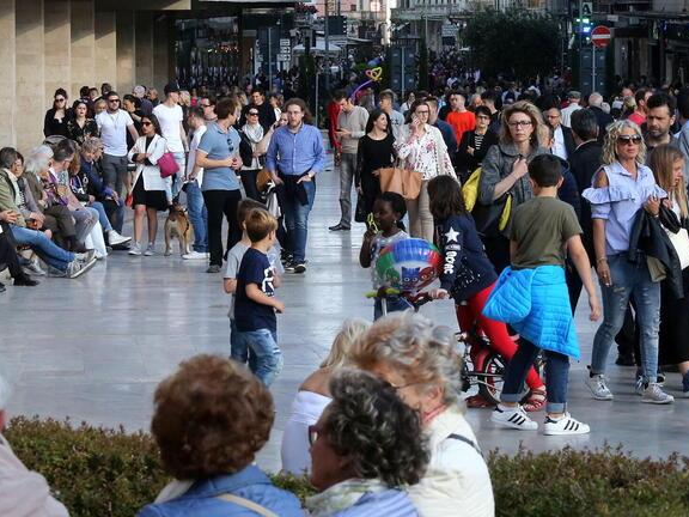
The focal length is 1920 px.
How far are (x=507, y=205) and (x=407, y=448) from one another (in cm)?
688

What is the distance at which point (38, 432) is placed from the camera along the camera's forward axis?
735 centimetres

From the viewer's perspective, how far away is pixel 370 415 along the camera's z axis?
4500 mm

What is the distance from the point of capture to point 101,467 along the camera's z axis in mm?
6970

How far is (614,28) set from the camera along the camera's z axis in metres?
77.2

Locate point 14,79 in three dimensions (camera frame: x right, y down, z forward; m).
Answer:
(-5.88, -3.19, 34.46)

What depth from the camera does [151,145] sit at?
20219 mm

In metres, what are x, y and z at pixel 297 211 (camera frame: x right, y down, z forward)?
(-0.44, -0.44, 17.84)

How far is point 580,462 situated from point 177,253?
45.2 feet

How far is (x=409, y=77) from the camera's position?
44014mm

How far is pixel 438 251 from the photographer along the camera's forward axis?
35.9 ft

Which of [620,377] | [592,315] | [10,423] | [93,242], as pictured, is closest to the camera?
[10,423]

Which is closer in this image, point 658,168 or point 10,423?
point 10,423

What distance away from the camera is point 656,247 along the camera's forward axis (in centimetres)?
1067

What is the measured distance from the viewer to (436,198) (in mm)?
10939

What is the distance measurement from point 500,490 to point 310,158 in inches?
456

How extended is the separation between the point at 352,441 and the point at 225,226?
1930cm

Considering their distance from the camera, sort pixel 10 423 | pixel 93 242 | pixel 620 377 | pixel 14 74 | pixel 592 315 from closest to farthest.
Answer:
pixel 10 423
pixel 592 315
pixel 620 377
pixel 93 242
pixel 14 74

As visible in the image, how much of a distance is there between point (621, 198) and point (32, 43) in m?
28.0

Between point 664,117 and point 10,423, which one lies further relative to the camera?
point 664,117

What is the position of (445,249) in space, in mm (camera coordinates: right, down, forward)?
(568, -50, 10813)

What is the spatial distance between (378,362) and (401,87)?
3770 cm

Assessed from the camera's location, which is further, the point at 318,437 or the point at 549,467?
the point at 549,467
